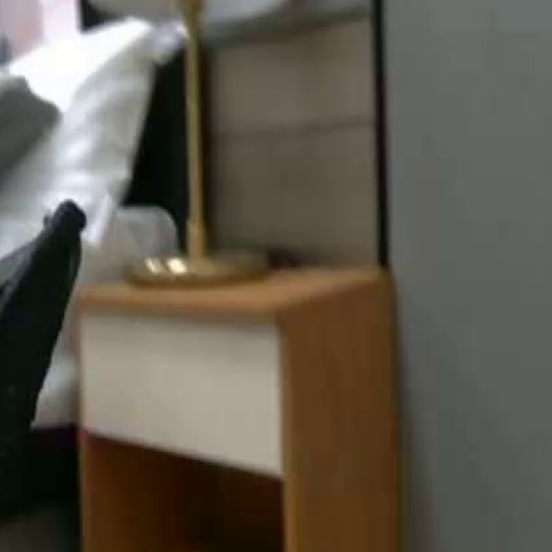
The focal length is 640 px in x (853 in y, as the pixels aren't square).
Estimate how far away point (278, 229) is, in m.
1.103
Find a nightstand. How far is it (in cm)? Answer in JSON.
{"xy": [237, 438], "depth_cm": 76.9}
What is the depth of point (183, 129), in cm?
119.2
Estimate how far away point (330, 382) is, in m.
0.816
